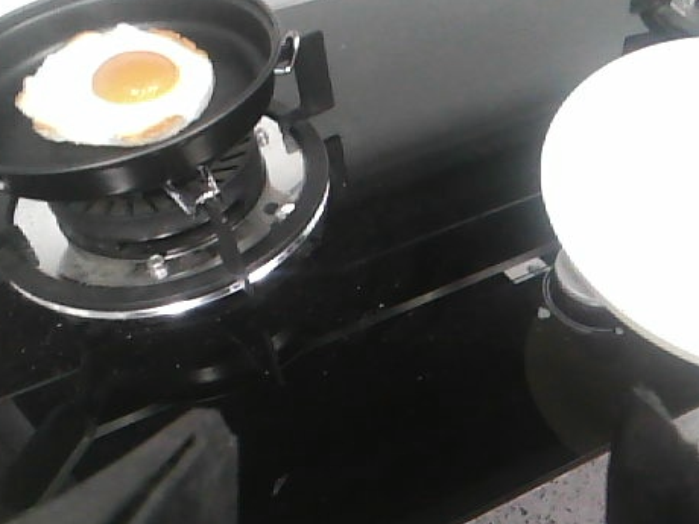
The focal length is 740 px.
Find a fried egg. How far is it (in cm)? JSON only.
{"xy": [123, 85], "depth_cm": 35.0}
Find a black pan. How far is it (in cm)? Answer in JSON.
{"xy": [231, 25], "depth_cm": 38.1}
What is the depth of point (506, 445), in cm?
30.2
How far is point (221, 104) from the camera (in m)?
0.354
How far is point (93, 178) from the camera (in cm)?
29.5
